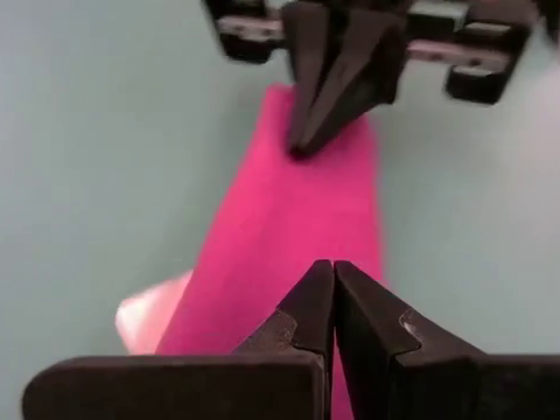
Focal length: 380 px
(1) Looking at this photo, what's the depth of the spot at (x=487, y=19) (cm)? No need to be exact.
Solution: about 19 cm
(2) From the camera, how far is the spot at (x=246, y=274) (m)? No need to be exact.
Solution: about 0.15 m
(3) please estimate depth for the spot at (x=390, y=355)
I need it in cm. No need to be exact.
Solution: about 6 cm
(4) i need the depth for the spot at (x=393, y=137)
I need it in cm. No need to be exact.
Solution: about 28 cm
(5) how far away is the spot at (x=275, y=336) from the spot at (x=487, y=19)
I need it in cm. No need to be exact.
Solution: about 20 cm
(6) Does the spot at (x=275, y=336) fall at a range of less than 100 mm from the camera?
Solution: yes
